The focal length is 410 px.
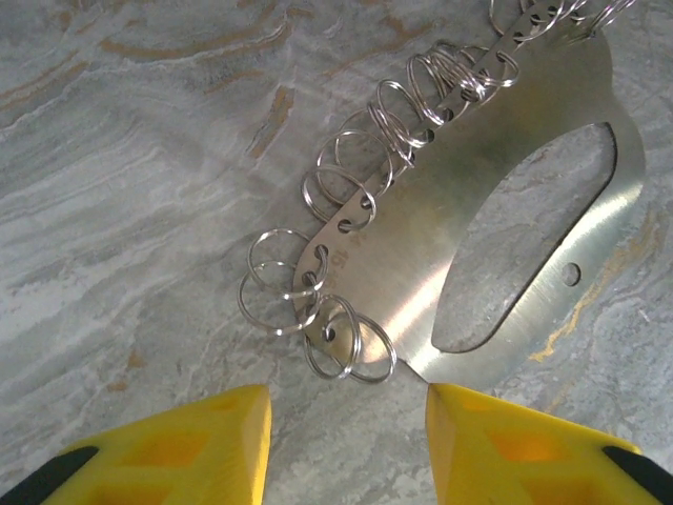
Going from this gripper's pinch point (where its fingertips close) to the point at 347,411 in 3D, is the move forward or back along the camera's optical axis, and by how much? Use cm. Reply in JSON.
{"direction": "forward", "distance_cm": 3.0}

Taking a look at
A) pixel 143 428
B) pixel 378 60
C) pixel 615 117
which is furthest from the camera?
pixel 615 117

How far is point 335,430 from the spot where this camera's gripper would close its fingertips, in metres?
0.034

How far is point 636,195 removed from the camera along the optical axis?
0.500 feet

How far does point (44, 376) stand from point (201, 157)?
7.1 cm

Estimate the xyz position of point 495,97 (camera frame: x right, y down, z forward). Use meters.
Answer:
(0.053, -0.053, 0.140)

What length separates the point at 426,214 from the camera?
13.2 cm

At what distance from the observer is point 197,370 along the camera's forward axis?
11.4cm

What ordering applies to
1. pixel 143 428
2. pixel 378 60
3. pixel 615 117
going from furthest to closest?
pixel 615 117 > pixel 378 60 > pixel 143 428

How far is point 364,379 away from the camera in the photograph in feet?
0.410

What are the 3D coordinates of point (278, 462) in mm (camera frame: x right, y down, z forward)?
(-18, 60, 118)

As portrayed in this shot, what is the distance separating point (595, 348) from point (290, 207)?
4.62 inches

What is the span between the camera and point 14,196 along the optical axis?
0.347ft

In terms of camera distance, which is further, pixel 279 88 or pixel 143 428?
pixel 279 88

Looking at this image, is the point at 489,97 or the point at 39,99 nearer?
the point at 39,99

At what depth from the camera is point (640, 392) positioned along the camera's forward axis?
0.148 metres

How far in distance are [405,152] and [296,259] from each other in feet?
0.160

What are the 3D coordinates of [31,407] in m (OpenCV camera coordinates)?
(-0.079, 0.039, 0.104)

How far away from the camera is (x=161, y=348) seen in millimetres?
112

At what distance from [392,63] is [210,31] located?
0.056m

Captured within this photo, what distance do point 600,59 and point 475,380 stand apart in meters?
0.126

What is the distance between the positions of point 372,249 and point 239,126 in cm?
5.4

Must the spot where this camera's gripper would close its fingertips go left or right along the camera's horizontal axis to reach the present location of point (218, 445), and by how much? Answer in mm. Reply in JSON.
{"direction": "left", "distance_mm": 21}

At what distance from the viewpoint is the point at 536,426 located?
0.070 meters

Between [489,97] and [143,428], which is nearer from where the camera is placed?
[143,428]

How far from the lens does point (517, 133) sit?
14.1 cm

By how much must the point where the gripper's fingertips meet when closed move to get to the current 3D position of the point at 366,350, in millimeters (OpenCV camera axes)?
(6, -5, 32)
